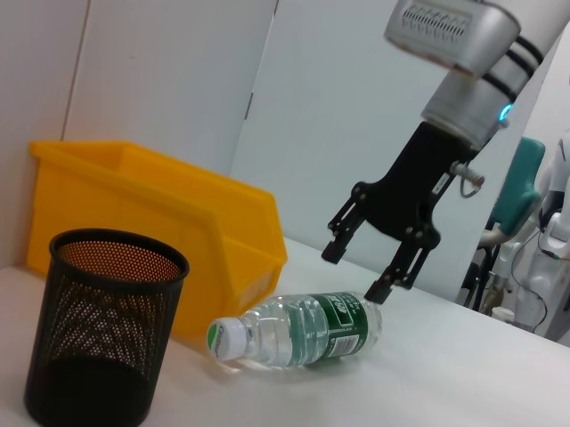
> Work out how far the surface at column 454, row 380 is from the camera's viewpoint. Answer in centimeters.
Roughly 54.5 centimeters from the viewpoint.
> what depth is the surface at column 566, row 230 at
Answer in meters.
Close to 1.717 meters.
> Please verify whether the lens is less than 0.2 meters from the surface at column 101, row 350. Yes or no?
no
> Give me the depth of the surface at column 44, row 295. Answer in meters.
Depth: 0.318 meters.
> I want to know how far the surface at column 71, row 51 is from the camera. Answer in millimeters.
Maybe 479 millimeters.
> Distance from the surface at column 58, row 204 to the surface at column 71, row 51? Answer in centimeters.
Roughly 13.5 centimeters.
